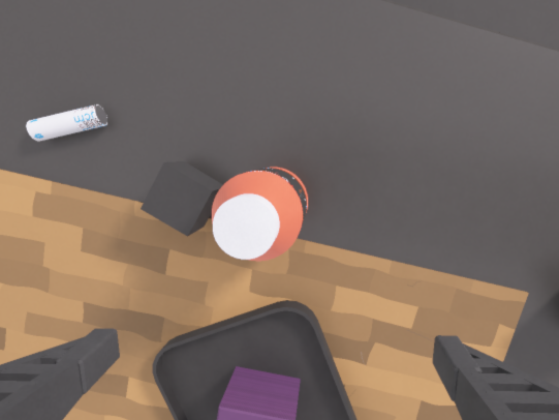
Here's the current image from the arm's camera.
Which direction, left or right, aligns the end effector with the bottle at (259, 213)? left
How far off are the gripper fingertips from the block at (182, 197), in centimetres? 17.8 cm
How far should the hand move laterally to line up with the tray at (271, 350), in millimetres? left: 27 mm
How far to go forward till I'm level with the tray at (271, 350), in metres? 0.188 m
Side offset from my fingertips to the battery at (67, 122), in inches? left: 6.3 in
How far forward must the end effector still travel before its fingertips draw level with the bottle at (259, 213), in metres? 0.090 m
